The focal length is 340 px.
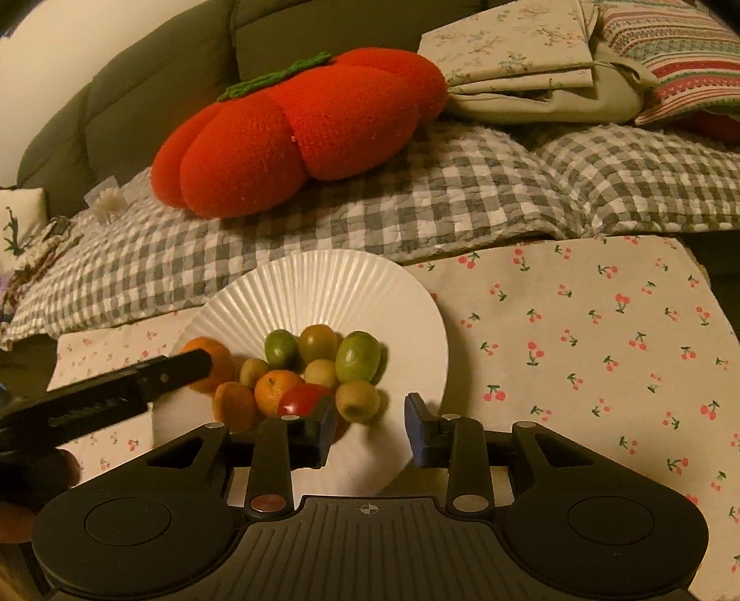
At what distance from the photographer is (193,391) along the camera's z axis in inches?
9.27

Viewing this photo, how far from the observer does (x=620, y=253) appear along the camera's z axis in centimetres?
22.9

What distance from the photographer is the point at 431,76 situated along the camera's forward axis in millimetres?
296

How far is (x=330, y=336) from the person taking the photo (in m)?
0.238

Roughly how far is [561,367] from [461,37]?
526 mm

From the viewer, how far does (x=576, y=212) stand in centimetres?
27.6

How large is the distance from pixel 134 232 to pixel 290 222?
0.253 meters

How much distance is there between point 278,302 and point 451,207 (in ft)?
0.556

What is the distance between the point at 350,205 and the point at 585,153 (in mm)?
274

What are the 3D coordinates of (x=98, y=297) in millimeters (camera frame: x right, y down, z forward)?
(-370, -31, 361)

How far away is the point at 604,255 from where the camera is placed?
23.3 centimetres

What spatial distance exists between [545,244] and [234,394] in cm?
25.7

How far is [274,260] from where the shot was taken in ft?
1.019

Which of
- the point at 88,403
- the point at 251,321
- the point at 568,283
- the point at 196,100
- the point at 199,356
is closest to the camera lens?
the point at 88,403

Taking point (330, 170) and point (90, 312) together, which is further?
point (90, 312)

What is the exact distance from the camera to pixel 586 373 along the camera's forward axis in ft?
0.642

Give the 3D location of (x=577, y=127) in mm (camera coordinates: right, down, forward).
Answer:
(265, -246, 333)

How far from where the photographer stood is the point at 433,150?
335 millimetres

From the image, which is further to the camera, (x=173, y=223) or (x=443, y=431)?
(x=173, y=223)

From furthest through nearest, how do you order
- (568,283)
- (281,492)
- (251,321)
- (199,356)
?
(251,321), (568,283), (199,356), (281,492)

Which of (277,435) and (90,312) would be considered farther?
(90,312)

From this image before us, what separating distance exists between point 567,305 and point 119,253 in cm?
51.1

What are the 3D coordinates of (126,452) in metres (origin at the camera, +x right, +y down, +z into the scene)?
(-0.225, 0.122, 0.243)
